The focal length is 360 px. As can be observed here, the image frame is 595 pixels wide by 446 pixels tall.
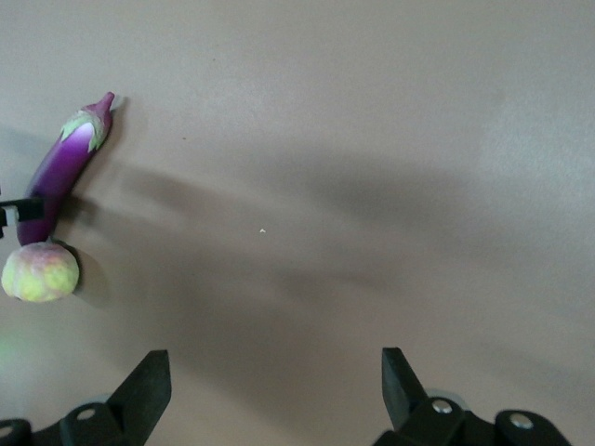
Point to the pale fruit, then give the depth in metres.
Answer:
(40,270), 0.412 metres

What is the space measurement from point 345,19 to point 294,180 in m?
0.13

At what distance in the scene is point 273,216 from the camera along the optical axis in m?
0.33

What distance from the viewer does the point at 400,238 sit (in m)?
0.28

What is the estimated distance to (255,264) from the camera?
342 millimetres

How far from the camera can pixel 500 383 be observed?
0.26 m

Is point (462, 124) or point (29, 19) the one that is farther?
point (29, 19)

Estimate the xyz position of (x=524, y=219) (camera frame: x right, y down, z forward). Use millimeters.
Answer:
(152, -3, 241)

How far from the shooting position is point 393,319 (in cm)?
29.0

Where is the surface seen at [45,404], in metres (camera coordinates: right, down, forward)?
(-0.393, 0.278, 0.551)

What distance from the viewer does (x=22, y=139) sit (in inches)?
19.05

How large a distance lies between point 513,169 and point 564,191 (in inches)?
1.30

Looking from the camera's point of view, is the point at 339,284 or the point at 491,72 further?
the point at 339,284

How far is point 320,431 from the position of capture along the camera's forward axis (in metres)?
0.34

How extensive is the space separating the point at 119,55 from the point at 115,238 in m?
0.20

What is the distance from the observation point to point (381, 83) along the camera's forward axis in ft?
0.88

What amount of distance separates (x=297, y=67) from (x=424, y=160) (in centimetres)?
13.0
